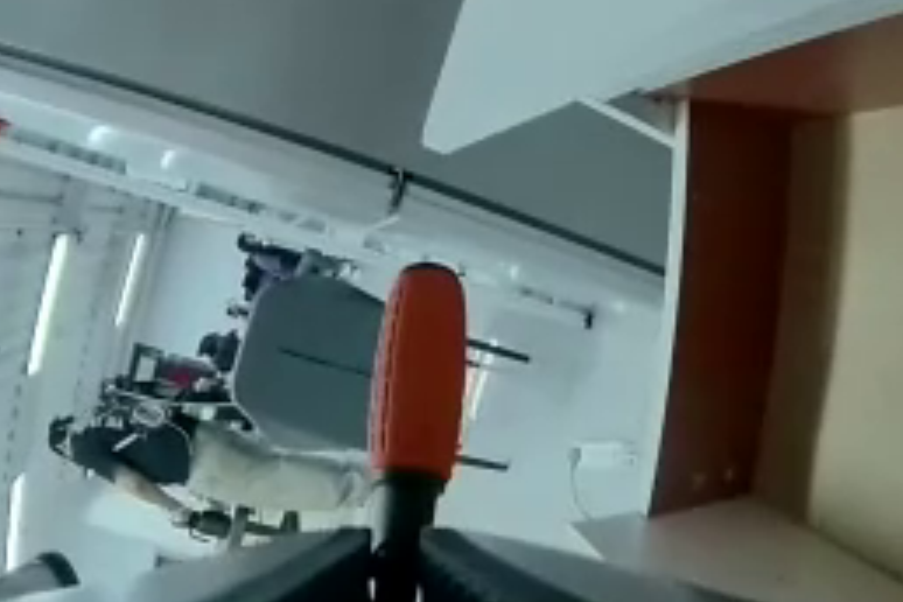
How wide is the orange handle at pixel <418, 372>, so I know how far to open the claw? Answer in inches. 0.9 inches
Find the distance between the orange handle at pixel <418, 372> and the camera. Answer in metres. 0.123 metres
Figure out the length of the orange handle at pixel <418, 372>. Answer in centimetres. 4.9 centimetres
